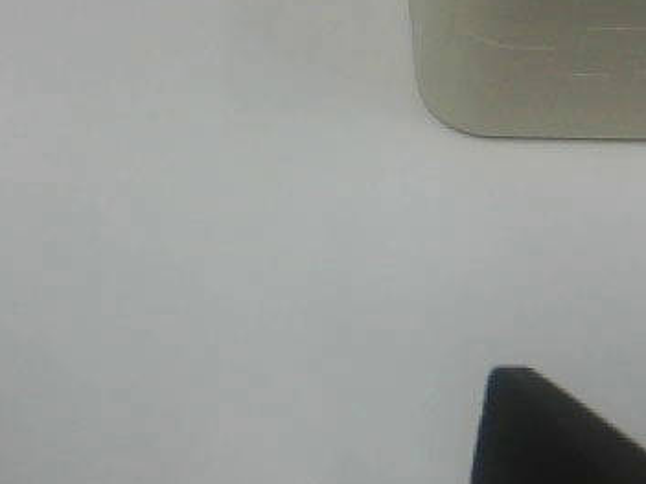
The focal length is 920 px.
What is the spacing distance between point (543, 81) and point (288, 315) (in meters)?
0.140

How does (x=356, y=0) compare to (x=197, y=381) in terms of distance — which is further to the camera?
(x=356, y=0)

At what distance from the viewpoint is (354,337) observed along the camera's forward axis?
1.180 feet

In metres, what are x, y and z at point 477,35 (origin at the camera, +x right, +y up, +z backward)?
(0.060, 0.081, -0.366)

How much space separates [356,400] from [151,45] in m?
0.195

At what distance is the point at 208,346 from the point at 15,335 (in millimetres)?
75

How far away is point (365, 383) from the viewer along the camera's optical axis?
351mm

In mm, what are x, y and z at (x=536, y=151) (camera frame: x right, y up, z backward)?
(92, 40, -413)

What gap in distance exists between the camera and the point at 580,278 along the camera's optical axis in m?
0.381

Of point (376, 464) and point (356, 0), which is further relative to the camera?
point (356, 0)

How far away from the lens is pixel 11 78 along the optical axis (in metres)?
0.411

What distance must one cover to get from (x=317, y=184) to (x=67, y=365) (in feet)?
0.423

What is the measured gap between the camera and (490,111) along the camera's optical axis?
40.0 cm

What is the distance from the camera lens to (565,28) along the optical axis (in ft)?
1.166

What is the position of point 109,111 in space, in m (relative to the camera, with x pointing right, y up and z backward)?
(-0.096, 0.059, -0.406)

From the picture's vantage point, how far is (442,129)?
1.363 feet

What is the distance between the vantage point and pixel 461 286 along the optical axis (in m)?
0.375

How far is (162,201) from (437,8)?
0.452ft

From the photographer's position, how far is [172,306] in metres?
0.360

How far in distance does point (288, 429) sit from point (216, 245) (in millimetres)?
82
